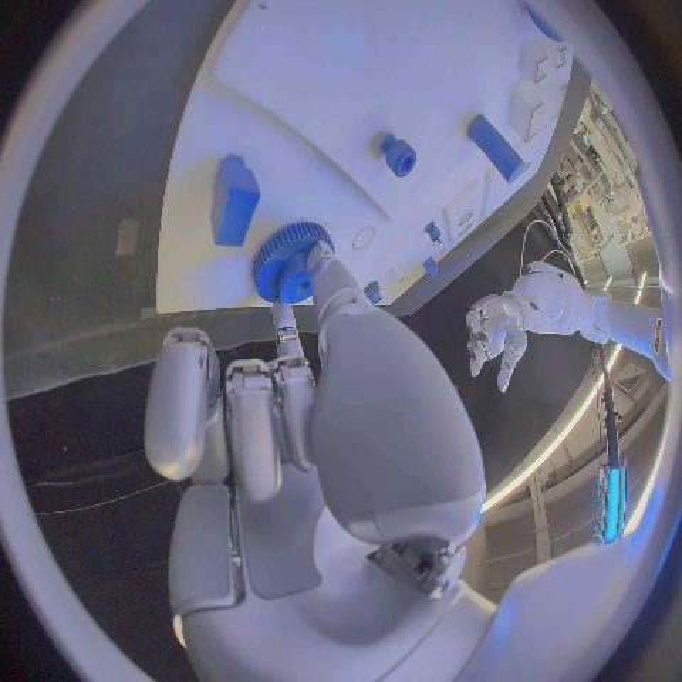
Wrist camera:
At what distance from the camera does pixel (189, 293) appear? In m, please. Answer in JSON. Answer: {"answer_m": 0.104}
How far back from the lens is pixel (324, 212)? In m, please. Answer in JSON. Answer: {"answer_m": 0.114}
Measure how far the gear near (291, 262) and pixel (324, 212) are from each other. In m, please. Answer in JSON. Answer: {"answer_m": 0.034}
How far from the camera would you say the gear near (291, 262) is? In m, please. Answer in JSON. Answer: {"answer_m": 0.116}
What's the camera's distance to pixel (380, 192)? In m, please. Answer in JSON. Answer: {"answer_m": 0.101}
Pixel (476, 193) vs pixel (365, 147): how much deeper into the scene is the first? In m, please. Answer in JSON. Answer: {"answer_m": 0.093}
